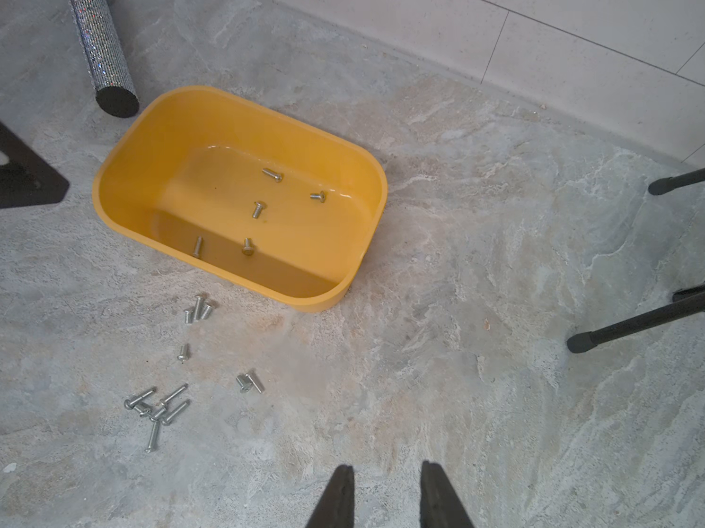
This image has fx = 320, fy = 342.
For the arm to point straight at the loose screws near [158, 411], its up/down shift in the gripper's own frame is 0.128 metres down.
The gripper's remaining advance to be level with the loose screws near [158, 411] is 0.152 metres.
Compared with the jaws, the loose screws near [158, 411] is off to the left.
